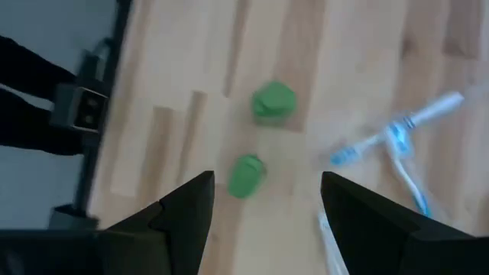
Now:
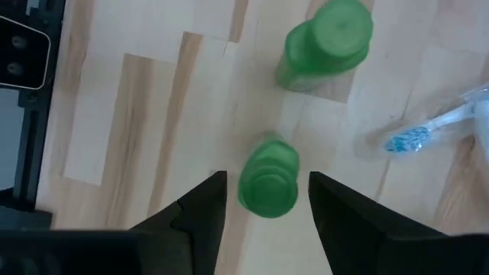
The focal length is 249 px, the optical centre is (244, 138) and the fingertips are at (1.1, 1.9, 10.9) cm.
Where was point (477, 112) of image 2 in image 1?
[386, 137]
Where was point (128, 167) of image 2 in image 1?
[156, 184]
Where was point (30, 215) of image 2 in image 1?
[81, 220]
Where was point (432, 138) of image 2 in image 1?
[361, 154]
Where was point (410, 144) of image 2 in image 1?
[348, 158]
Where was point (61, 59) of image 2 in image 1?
[111, 112]
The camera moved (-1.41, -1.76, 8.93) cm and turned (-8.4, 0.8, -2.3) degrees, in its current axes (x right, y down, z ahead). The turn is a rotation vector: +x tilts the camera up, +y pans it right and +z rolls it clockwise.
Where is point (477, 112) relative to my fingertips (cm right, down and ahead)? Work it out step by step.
Same point in image 1: (386, 137)
Lens distortion: small
Corrected for the turn = (386, 137) rotated by (8.4, -0.8, 2.3) degrees = (383, 106)
Disparity in x = 383 − 477 = -94 px
Pixels from centre = 383 − 244 = 139 px
Depth = (focal length × move right − pixels from centre × move ahead) ÷ disparity = (249 × (-1.41) − 139 × 8.93) ÷ (-94) = (-351.09 − 1241.27) ÷ (-94) = -1592.36 ÷ (-94) = 16.9 cm
Right of the camera ≈ 16.0 cm
Down from the camera ≈ -1.8 cm
Offset = (right, down, depth) − fingertips = (16.0, -1.8, 16.9) − (1.1, 1.9, 10.9) = (14.9, -3.7, 6.0) cm
Between the fingers? no
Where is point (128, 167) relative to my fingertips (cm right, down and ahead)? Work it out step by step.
Same point in image 1: (156, 184)
Lens distortion: small
Corrected for the turn = (156, 184) rotated by (8.4, -0.8, 2.3) degrees = (152, 144)
Disparity in x = 152 − 128 = 24 px
Pixels from centre = 152 − 244 = -92 px
Depth = (focal length × move right − pixels from centre × move ahead) ÷ disparity = (249 × (-1.41) − (-92) × 8.93) ÷ 24 = (-351.09 − (-821.56)) ÷ 24 = 470.47 ÷ 24 = 19.6 cm
Right of the camera = (x − centre x) × depth ÷ focal length = (128 − 244) × 19.6 ÷ 249 = -9.1 cm
Down from the camera = (y − centre y) × depth ÷ focal length = (167 − 138) × 19.6 ÷ 249 = 2.3 cm
Offset = (right, down, depth) − fingertips = (-9.1, 2.3, 19.6) − (1.1, 1.9, 10.9) = (-10.2, 0.4, 8.7) cm
Between the fingers? no
